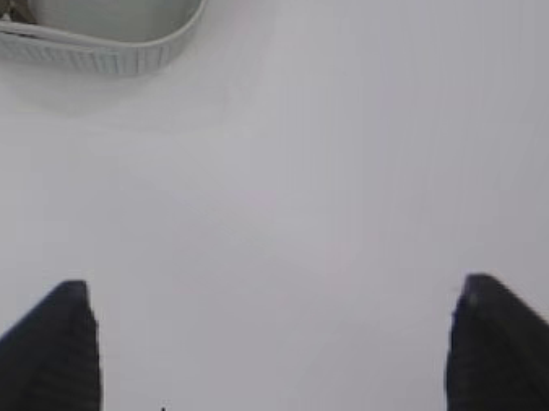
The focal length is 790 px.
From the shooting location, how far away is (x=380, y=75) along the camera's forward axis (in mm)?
484

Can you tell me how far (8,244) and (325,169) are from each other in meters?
0.182

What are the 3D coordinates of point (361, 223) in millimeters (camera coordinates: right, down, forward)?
(51, 10, 467)

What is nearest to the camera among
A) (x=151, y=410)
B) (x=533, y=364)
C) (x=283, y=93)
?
(x=533, y=364)

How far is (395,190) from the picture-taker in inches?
18.63

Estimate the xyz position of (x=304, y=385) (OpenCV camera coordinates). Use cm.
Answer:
(1.7, 9.8, 44.9)

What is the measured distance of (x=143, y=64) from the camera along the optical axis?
0.419 m

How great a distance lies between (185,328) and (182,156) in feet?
0.317

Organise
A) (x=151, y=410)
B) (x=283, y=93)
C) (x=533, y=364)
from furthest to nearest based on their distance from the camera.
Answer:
(x=283, y=93) > (x=151, y=410) > (x=533, y=364)

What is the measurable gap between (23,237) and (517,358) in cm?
38.5

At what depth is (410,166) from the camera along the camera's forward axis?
1.564 feet

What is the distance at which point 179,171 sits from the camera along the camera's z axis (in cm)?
45.8

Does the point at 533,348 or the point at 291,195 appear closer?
the point at 533,348

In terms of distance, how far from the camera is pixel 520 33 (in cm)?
50.0

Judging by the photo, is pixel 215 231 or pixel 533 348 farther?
pixel 215 231

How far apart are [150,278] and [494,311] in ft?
1.170

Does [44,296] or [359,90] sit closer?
[44,296]

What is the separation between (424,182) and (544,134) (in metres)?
0.085

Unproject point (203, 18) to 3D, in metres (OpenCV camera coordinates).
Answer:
(-0.043, -0.113, 0.475)

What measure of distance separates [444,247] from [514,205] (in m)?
0.052

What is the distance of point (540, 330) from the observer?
100 mm

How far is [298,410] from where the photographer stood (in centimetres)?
44.6

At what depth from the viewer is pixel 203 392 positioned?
442 mm
